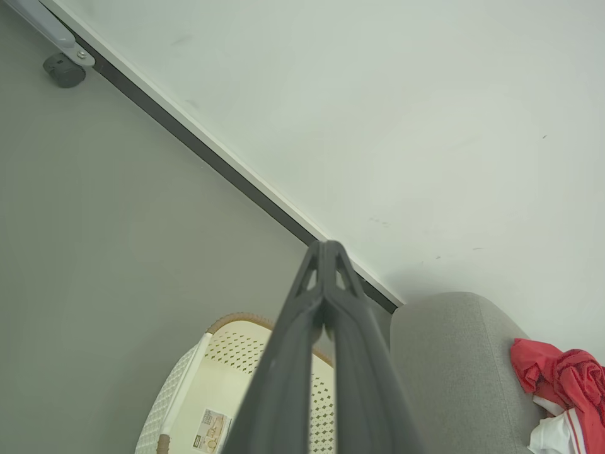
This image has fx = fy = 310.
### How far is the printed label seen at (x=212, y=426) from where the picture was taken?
0.46m.

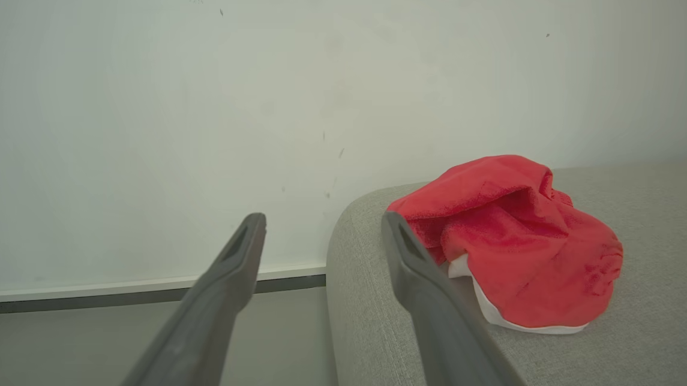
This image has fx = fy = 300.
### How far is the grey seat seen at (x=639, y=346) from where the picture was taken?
0.19m.

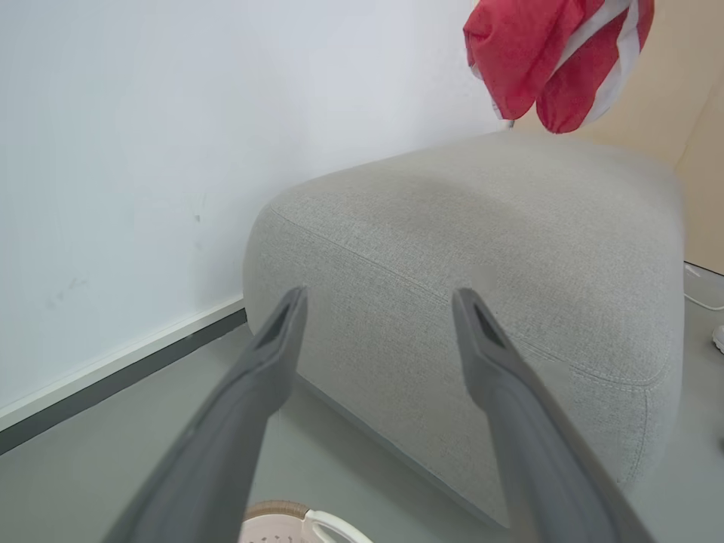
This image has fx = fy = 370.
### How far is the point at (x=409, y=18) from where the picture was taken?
0.77m.

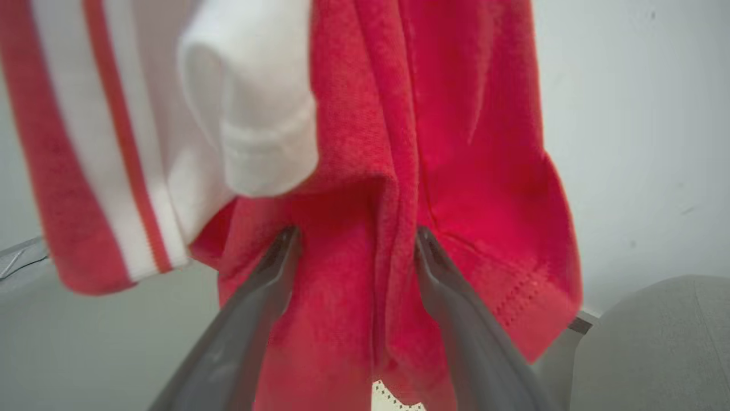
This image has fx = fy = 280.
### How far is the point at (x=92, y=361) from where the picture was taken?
0.42m.

